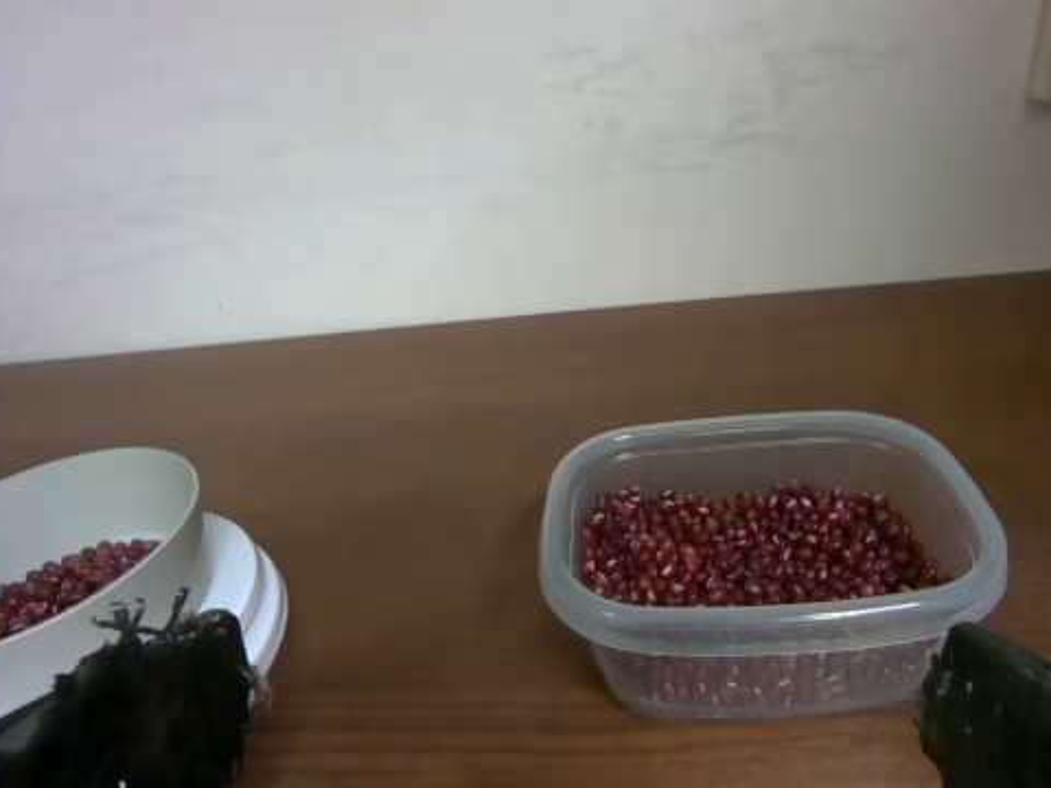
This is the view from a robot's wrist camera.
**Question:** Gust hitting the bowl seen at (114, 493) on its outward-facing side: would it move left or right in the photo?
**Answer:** Right

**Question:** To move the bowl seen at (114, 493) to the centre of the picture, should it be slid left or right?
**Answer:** Right

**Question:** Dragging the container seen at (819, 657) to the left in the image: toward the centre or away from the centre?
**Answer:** Toward the centre

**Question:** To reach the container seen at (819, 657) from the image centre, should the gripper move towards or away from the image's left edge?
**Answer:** Away from

